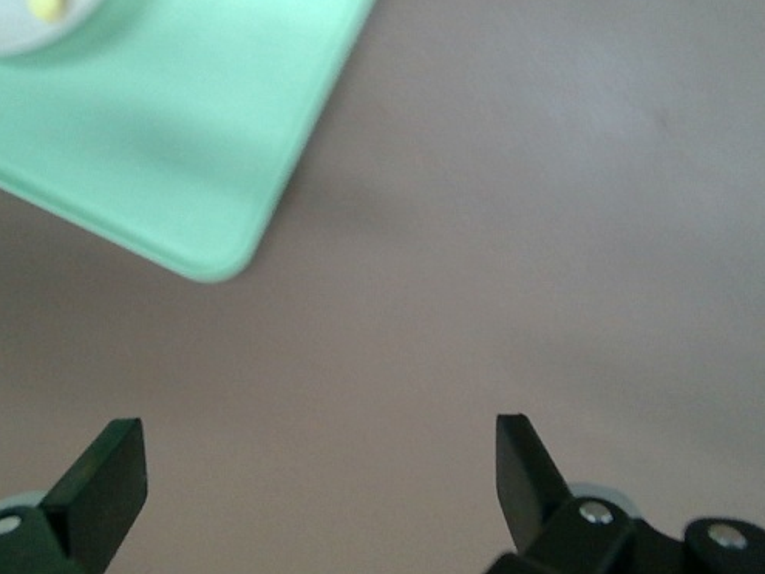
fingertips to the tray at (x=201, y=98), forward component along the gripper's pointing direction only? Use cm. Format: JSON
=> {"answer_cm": 22.4}
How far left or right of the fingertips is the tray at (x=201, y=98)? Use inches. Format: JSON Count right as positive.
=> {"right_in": -3.4}
